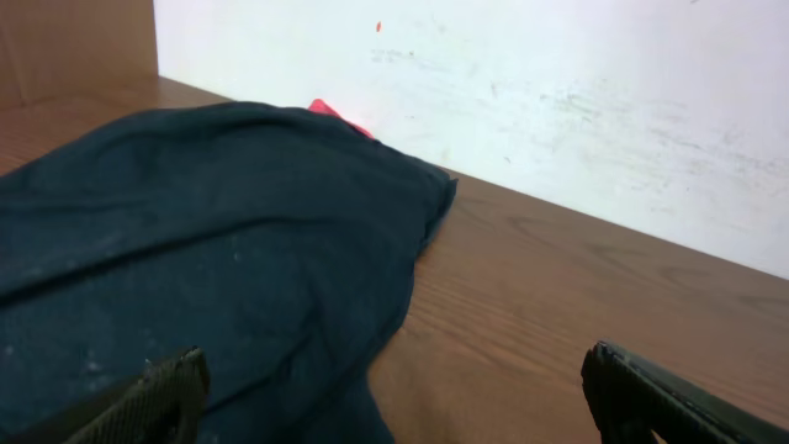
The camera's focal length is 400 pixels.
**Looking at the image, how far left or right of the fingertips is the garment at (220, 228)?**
left: 11.2 centimeters

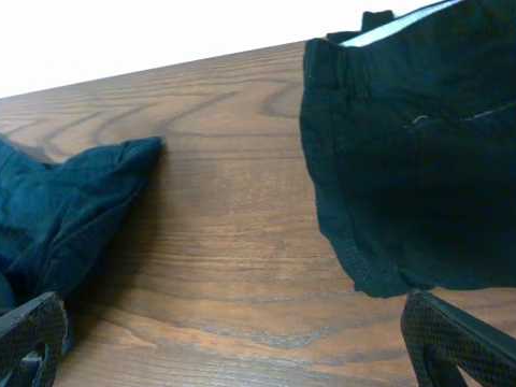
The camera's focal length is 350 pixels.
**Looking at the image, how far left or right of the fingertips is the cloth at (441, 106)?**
right: 16.7 centimeters

